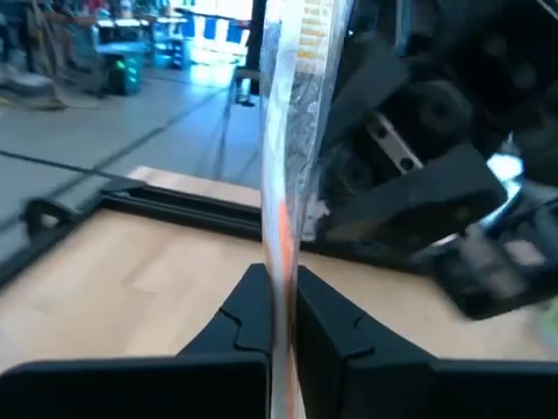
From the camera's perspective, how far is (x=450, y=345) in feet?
1.43

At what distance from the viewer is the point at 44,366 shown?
33 mm

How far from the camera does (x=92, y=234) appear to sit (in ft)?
1.64

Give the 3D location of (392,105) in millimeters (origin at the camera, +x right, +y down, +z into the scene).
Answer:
(49, -46, 170)

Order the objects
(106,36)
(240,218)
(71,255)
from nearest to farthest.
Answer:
(71,255)
(240,218)
(106,36)

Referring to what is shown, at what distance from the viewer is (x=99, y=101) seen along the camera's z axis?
4018 millimetres

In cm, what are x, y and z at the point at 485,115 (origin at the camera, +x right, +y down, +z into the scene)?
(9.1, -4.1, 17.5)

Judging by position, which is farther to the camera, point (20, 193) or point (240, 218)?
point (20, 193)

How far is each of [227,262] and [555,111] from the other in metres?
0.40

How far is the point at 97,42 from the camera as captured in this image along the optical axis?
4035 millimetres

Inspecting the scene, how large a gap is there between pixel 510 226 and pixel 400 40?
9.6 centimetres

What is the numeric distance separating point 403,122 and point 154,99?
4.77 m

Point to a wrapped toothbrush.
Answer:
[291,151]

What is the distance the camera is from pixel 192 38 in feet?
16.47

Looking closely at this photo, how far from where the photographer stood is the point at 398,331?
1.449ft

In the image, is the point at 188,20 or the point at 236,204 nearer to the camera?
the point at 236,204

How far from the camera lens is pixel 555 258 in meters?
0.17

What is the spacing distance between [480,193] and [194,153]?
3122 millimetres
